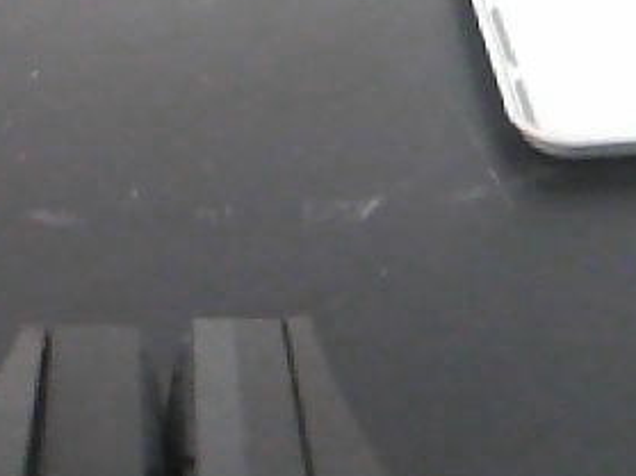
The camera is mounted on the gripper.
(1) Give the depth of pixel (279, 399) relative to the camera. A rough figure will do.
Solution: Somewhere near 10 centimeters.
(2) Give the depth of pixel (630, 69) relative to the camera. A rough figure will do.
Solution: Somewhere near 37 centimeters.
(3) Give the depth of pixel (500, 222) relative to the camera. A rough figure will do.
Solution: Somewhere near 33 centimeters.
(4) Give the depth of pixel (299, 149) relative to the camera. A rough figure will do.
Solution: Somewhere near 36 centimeters.
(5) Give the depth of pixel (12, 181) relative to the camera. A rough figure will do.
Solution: Somewhere near 35 centimeters.
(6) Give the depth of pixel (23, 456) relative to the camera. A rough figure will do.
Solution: Somewhere near 9 centimeters.
